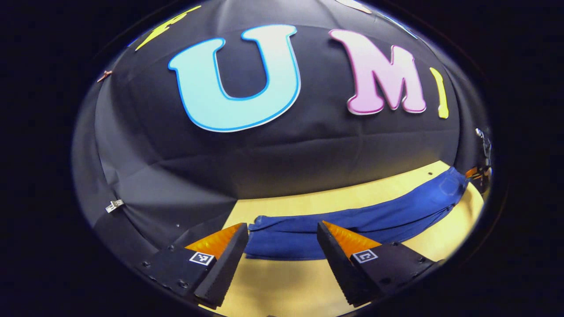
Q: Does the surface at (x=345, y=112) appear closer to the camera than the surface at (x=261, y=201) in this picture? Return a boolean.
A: true
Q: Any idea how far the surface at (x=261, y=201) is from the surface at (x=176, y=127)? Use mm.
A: 448 mm
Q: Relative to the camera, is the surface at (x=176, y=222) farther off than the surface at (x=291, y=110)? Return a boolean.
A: true
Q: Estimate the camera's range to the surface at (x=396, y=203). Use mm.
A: 318 mm
